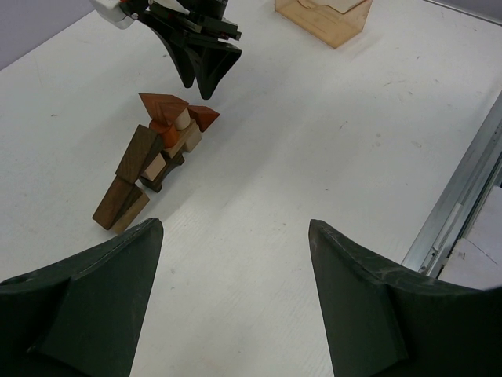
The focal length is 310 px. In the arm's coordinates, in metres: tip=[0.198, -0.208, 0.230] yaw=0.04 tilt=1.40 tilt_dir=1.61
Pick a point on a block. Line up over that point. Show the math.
Block: pixel (145, 145)
Spot straight below the gripper: (249, 305)
Gap right in the picture ~ -0.115 m
Gap up in the picture ~ 0.159 m
Picture right, in the arm's axes = (cos(yaw), sin(yaw)) = (cos(0.04), sin(0.04)) = (0.999, 0.040)
Picture up, in the arm's axes = (-sin(yaw), cos(yaw)) = (-0.040, 0.999)
Move = gap right * picture right + gap up * picture up = -0.115 * (0.999, 0.040) + 0.159 * (-0.040, 0.999) = (-0.121, 0.154) m
New position = tip + move = (0.198, -0.208) + (-0.121, 0.154) = (0.077, -0.054) m
Distance to move = sqrt((-0.121)**2 + 0.154**2) = 0.196 m
Lined up before moving (within 0.02 m)? 0.196 >= 0.02, so no
